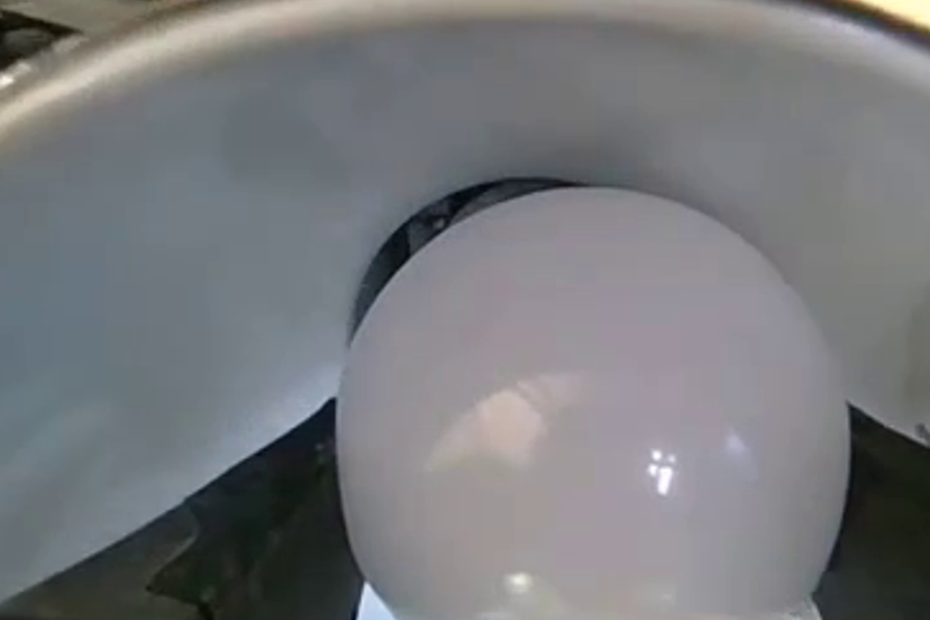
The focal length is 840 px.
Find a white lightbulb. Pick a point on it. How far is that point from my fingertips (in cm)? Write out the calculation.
Where the fingertips would meet: pixel (598, 440), depth ≈ 10.9 cm
White lightbulb: pixel (587, 462), depth ≈ 7.4 cm
Forward = object depth - fingertip depth = 7.4 - 10.9 = -3.5 cm
Right of the fingertips ≈ -0.4 cm
Down from the fingertips ≈ -0.4 cm
Straight-line distance = √(forward² + right² + down²) = √((-3.5)² + (-0.4)² + (-0.4)²) = 3.5 cm
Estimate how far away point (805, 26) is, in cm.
6.8
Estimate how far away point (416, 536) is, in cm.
7.5
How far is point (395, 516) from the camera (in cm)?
7.6
